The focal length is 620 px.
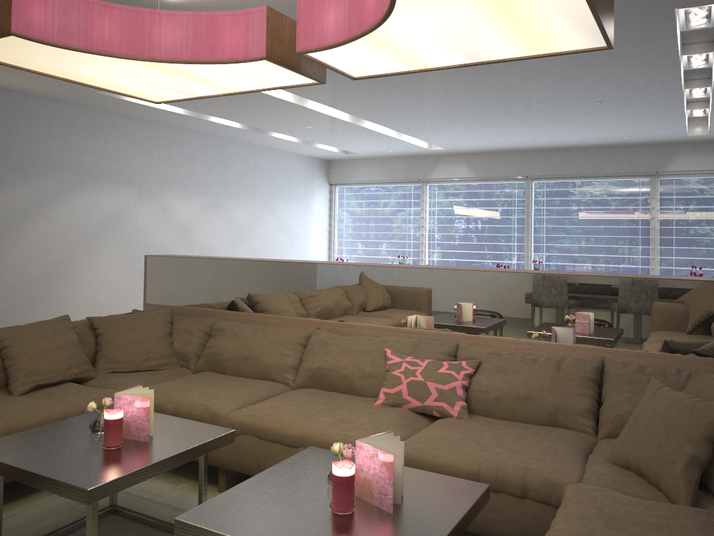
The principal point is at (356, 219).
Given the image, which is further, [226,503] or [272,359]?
[272,359]

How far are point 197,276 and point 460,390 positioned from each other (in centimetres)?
199

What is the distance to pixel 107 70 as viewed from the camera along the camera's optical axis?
9.29ft

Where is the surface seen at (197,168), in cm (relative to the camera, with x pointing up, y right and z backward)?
(68, -212, -820)

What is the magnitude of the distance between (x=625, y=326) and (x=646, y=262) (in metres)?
6.63

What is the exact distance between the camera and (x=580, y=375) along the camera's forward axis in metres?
2.54

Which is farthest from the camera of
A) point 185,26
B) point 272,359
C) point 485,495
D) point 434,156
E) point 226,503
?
point 434,156

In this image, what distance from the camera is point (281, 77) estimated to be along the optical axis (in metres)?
2.90

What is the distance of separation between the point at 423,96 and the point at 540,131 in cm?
245

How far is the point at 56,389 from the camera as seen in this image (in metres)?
2.97

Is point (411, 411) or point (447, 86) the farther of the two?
point (447, 86)

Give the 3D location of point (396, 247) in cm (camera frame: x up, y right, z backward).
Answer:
(-48, 68, -1058)

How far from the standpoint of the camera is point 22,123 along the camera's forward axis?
6.08 metres

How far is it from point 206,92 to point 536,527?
2.50 metres

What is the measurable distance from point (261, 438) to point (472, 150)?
7468 mm

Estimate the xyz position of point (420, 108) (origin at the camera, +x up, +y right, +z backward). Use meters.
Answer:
(1.16, 0.66, -6.44)

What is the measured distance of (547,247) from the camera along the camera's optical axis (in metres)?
9.35

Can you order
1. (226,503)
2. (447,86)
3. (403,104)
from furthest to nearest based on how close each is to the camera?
1. (403,104)
2. (447,86)
3. (226,503)

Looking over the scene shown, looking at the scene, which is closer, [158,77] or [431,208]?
[158,77]

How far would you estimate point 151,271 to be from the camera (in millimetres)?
4141

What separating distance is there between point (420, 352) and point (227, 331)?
3.81 feet

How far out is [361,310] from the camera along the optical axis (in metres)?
3.36

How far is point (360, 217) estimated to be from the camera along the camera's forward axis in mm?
10938
